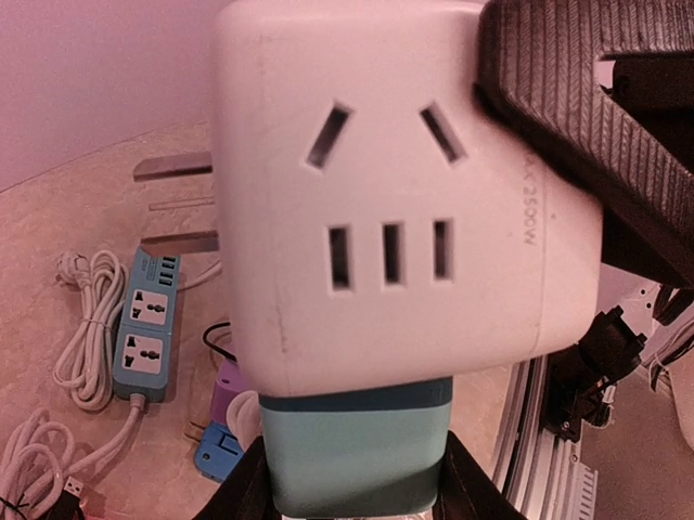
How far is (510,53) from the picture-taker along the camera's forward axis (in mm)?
42

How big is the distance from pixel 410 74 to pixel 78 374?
13.66 inches

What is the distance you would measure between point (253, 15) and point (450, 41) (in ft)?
0.086

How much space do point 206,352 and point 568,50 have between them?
0.371 meters

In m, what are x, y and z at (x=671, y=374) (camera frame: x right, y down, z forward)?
(0.697, 0.245, 0.592)

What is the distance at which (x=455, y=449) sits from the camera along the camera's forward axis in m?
0.080

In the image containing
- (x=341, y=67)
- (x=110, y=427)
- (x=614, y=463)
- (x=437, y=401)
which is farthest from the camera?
(x=614, y=463)

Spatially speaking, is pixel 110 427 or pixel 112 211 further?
pixel 112 211

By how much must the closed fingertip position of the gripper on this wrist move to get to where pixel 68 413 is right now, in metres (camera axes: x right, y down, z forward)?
(-0.240, 0.080, 0.155)

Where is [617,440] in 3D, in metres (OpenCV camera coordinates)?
(0.404, 0.270, 0.431)

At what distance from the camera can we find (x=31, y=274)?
1.051 ft

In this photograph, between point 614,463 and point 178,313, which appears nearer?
point 178,313

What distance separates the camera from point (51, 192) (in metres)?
0.411

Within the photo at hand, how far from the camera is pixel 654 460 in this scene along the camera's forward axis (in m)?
0.418

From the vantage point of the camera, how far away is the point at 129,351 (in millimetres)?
282

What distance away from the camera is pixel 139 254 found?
350 millimetres

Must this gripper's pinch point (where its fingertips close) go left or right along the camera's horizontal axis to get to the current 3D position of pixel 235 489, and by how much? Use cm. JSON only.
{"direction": "left", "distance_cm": 2.4}

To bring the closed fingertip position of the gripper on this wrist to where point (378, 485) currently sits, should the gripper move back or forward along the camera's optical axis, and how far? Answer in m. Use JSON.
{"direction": "back", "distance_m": 0.020}

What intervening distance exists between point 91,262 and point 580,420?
640 mm

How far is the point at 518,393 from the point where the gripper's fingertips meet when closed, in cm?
43.9

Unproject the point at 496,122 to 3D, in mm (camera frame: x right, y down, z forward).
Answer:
(20, -18, 46)

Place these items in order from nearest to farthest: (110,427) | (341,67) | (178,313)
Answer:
(341,67) < (110,427) < (178,313)

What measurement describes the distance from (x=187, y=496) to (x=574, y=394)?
48.3 centimetres

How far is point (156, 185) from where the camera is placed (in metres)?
0.499

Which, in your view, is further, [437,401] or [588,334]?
[588,334]

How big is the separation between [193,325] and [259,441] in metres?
0.313

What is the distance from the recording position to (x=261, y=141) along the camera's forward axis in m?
0.045
